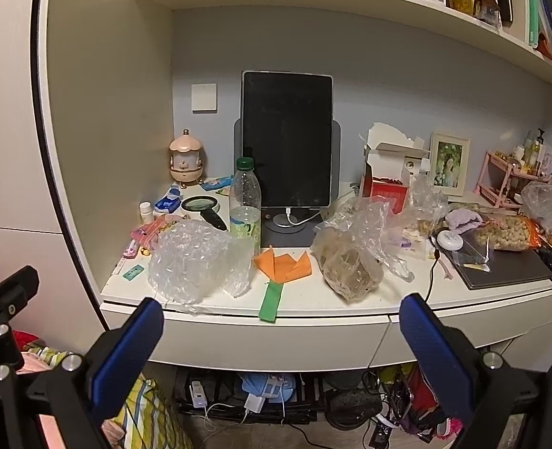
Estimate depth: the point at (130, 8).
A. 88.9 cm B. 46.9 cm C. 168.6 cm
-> B
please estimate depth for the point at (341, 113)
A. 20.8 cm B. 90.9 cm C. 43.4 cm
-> B
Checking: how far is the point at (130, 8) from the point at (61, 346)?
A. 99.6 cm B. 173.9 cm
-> A
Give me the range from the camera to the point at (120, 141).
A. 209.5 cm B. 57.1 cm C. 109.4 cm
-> B
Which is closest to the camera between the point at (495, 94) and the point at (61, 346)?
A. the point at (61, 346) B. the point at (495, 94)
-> A
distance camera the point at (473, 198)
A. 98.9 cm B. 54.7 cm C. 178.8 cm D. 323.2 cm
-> A
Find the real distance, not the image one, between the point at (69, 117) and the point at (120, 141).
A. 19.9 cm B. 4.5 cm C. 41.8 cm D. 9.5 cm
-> A
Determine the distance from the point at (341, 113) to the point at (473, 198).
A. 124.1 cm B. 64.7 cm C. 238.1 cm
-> B
